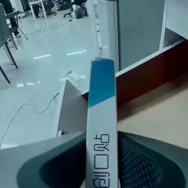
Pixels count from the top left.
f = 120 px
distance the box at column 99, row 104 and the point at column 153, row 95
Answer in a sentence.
The vector from the box at column 99, row 104 to the point at column 153, row 95 has a length of 23.9 cm.
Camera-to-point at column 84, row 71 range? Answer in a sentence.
The estimated depth of the point at column 84, row 71 from the camera is 124.2 cm.
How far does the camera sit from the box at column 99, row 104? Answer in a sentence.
Measured from the camera, the box at column 99, row 104 is 10.0 cm away.
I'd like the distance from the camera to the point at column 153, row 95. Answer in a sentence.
The point at column 153, row 95 is at a depth of 29.0 cm.
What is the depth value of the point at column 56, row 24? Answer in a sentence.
The camera is separated from the point at column 56, row 24 by 294.3 cm.
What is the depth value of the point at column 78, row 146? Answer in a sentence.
Relative to the camera, the point at column 78, row 146 sits at a depth of 8.8 cm.
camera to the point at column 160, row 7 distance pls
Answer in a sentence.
Relative to the camera, the point at column 160, row 7 sits at a depth of 46.0 cm.
